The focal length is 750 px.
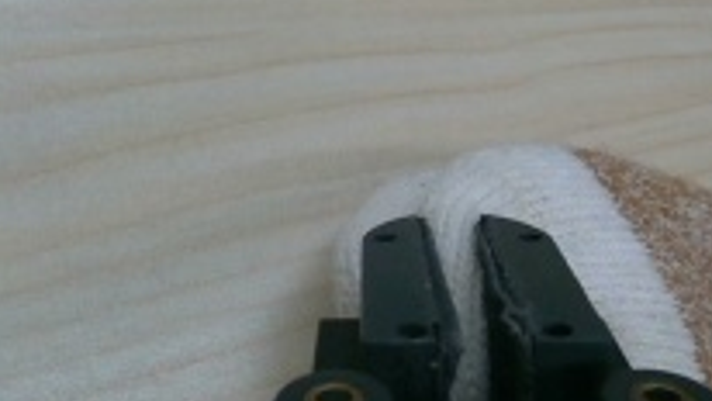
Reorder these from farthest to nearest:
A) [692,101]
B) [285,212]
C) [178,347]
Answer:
[692,101] > [285,212] > [178,347]

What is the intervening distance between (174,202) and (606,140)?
0.372ft

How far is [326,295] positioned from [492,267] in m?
0.052

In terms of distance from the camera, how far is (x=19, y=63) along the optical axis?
5.69 inches

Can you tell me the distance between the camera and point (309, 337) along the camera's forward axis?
0.452 feet

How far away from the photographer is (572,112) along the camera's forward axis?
19.5 centimetres

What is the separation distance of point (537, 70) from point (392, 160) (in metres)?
0.057

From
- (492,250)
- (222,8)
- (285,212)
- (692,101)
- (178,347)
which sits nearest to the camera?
(492,250)

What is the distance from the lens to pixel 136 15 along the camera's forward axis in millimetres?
160

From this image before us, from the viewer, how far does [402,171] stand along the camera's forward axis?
0.541 feet

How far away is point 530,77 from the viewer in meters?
0.195

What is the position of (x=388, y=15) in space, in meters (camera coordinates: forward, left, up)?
(0.187, -0.008, 0.046)

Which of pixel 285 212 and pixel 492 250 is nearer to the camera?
pixel 492 250

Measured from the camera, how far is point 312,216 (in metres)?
0.151

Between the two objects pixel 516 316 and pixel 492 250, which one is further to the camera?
pixel 492 250

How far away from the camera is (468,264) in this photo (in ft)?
0.378

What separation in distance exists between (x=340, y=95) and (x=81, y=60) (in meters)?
0.054

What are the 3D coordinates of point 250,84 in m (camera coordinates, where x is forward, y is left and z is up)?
(0.162, 0.022, 0.024)

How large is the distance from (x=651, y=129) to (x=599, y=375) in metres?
0.144

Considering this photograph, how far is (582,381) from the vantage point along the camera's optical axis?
77 mm

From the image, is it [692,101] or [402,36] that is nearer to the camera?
[402,36]

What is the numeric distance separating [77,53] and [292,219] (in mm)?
53

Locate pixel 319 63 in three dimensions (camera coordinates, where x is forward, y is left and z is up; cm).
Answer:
(17.1, 0.8, 3.1)
